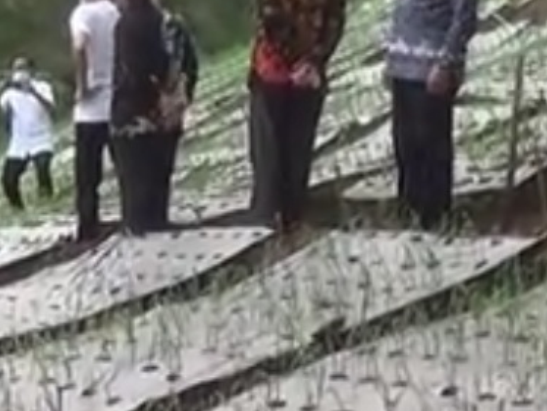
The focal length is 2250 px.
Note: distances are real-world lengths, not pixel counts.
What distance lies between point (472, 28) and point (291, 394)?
110 inches

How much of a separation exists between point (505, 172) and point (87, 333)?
93.3 inches

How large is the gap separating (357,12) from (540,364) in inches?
698

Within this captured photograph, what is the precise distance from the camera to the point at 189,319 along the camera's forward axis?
813 cm

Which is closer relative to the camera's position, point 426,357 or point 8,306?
point 426,357

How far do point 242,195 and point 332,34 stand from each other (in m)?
1.82

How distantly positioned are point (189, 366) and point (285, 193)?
2739mm

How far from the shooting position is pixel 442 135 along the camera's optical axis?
9201 mm

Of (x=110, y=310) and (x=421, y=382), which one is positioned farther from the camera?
(x=110, y=310)

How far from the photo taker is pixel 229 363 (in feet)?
23.4

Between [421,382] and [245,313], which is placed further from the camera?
[245,313]

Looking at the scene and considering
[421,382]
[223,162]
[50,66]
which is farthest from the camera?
[50,66]

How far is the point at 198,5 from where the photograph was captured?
31.8 meters

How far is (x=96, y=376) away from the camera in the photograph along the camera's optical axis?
23.9ft

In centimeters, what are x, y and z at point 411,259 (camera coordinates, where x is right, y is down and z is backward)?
(51, 20, -838)

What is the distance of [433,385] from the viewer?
20.7ft

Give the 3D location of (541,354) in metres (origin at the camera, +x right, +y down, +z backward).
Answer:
(0.75, 0.42, -6.35)

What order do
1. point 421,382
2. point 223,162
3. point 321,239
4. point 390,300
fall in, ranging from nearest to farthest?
point 421,382 < point 390,300 < point 321,239 < point 223,162

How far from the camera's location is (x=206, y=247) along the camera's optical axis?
9.55 meters

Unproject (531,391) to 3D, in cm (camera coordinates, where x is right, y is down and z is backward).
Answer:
(69, 49, -602)

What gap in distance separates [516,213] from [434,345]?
2649mm

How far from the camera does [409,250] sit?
8.56 meters

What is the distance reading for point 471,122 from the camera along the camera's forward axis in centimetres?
1208
